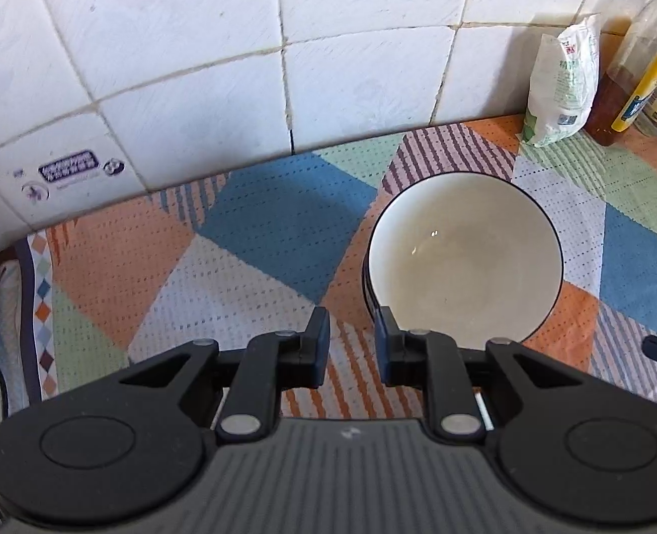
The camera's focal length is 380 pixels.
[request] Which sits further from the lens, the white-green bag @ (565, 84) or point (556, 129)?
A: point (556, 129) B: the white-green bag @ (565, 84)
[reply] A
[request] I'm trying to figure out if point (201, 511) or point (566, 317) is closer to the camera. Which?
A: point (201, 511) B: point (566, 317)
[reply] A
[request] State how much farther from the camera point (232, 257) is than point (330, 64).
A: 14.0 cm B: 7.8 cm C: 2.4 cm D: 4.4 cm
[reply] D
[request] What is the depth value of the cloth @ (268, 230)?
A: 60.0 cm B: 32.2 cm
[reply] B
[request] what depth is point (83, 217) at
A: 6.3 cm B: 18.3 cm C: 31.2 cm D: 10.8 cm
[reply] C
